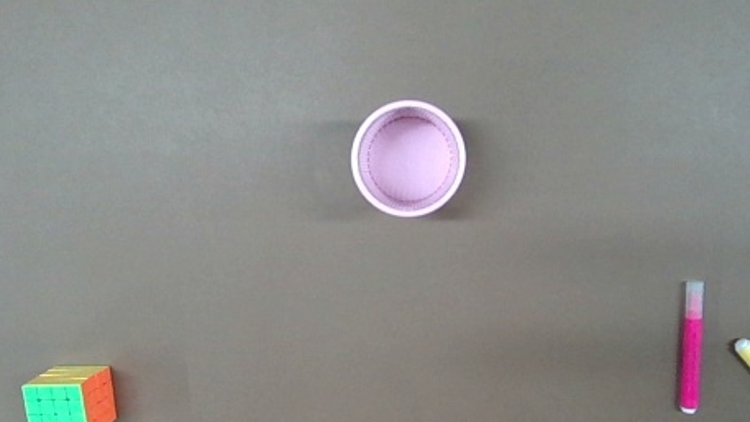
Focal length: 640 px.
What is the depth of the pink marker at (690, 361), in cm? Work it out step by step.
Real size ≈ 12.9 cm
Edges: (688, 412), (694, 281)
Size in the image = sqrt((694 - 688)^2 + (412 - 281)^2) = 131 px
Depth = focal length * real size / size in the image = 640 * 12.9 / 131 = 63.0 cm
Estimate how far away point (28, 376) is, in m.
0.67
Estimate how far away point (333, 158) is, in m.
0.60
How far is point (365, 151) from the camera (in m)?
0.54
